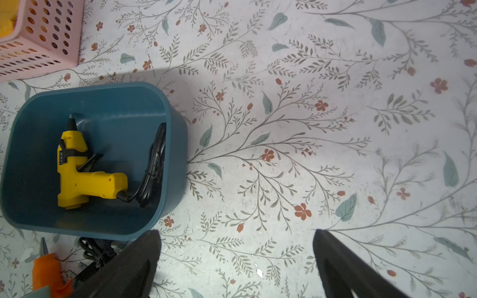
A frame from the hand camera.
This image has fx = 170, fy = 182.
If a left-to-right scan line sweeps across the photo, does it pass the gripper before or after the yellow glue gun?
after
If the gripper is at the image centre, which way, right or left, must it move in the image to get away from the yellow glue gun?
right
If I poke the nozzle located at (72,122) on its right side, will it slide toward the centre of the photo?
no
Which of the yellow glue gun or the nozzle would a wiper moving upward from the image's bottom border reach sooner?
the yellow glue gun
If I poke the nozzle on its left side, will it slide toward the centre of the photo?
yes
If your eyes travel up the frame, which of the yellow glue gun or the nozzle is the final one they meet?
the nozzle
